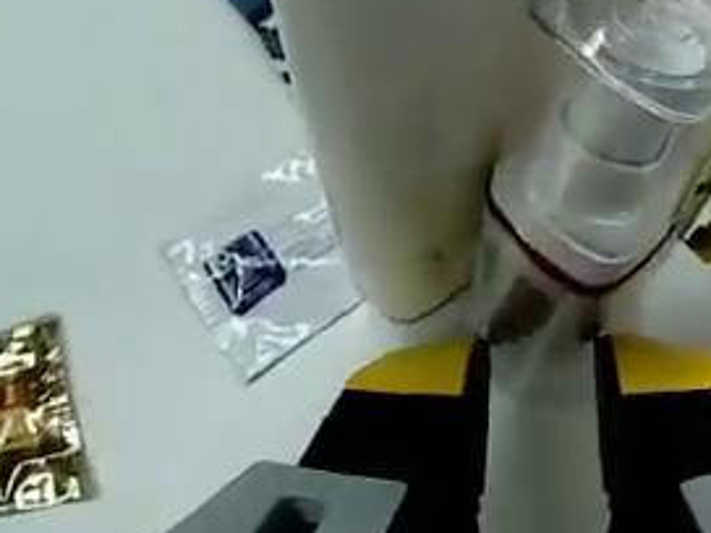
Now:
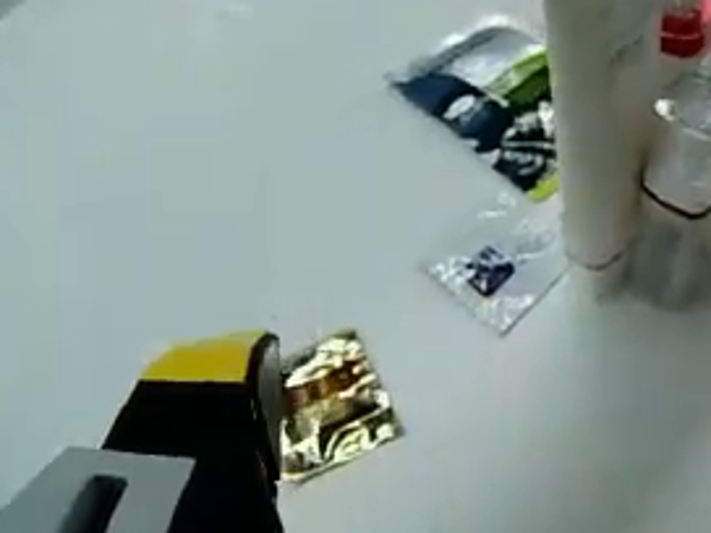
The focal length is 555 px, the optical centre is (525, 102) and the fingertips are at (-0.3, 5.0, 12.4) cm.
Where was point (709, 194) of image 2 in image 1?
[623, 249]
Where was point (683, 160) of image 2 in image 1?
[576, 164]
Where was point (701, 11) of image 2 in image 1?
out of view
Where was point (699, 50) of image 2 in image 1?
out of view
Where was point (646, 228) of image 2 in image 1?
[489, 276]
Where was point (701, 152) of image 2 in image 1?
[626, 153]
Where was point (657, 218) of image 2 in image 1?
[511, 265]
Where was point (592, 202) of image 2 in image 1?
[375, 208]
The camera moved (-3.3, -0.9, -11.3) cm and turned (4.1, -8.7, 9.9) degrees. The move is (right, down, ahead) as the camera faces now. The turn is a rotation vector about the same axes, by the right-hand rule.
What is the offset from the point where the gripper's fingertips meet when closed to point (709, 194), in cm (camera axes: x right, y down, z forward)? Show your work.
Match in image 1: (623, 249)
Lens distortion: small
With the camera's turn undone = (623, 249) rotated by (-4.1, 8.7, -9.9) degrees = (745, 272)
Parallax in y = 272 - 194 = 78 px
Pixels from centre = 272 - 102 = 170 px
Depth = (focal length × move down - pixels from centre × move ahead) / parallax = (555 × (-0.9) - 170 × (-11.3)) / 78 = (-499.5 - (-1921)) / 78 = 1421.5 / 78 = 18.2 cm
Right of the camera ≈ 6.3 cm
Down from the camera ≈ 3.2 cm
From the fingertips = (right, down, depth) - fingertips = (6.3, 3.2, 18.2) - (-0.3, 5.0, 12.4) = (6.6, -1.8, 5.8) cm
Between the fingers? no
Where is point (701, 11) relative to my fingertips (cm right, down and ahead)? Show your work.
Match in image 1: out of view, so can't triangulate
Depth by eye ≈ 20.2 cm
Right of the camera ≈ 6.7 cm
Down from the camera ≈ -3.5 cm
From the fingertips = (right, down, depth) - fingertips = (6.7, -3.5, 20.2) - (-0.3, 5.0, 12.4) = (7.0, -8.5, 7.8) cm
Between the fingers? no
